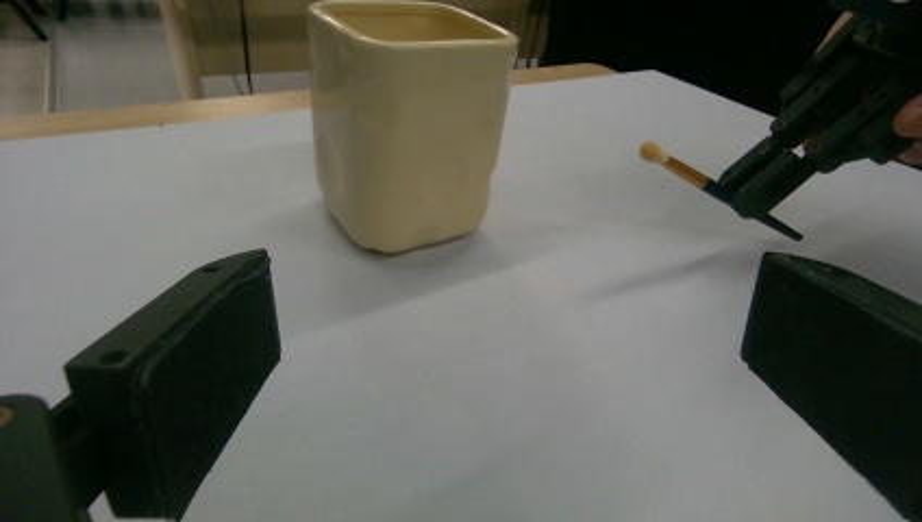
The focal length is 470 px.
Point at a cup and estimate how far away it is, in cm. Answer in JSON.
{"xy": [412, 59], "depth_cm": 19.2}
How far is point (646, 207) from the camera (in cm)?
34.1
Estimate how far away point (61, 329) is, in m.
0.198
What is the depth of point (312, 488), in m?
0.159
